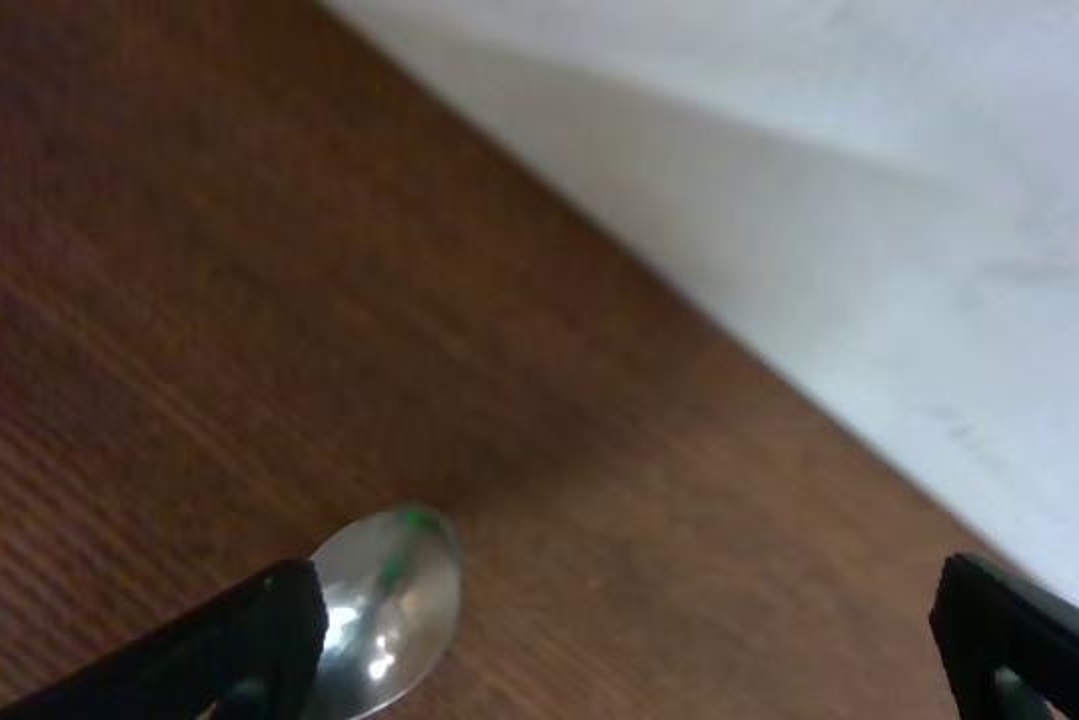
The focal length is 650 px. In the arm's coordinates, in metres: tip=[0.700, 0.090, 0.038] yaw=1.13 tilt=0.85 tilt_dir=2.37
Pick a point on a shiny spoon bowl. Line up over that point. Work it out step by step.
Shiny spoon bowl: pixel (388, 605)
Spot straight below the gripper: (563, 589)
Error right in the picture: about -0.033 m
Error up in the picture: about -0.002 m
Picture right, in the arm's axes = (cos(yaw), sin(yaw)) = (cos(1.13), sin(1.13)) = (0.427, 0.904)
Picture up, in the arm's axes = (-sin(yaw), cos(yaw)) = (-0.904, 0.427)
Move = error right * picture right + error up * picture up = -0.033 * (0.427, 0.904) + (-0.002) * (-0.904, 0.427) = (-0.012, -0.031) m
Target = tip + move = (0.700, 0.090) + (-0.012, -0.031) = (0.688, 0.059) m
Distance to move = sqrt((-0.012)^2 + (-0.031)^2) = 0.033 m
Lined up before moving (within 0.02 m)? 0.033 >= 0.02, so no
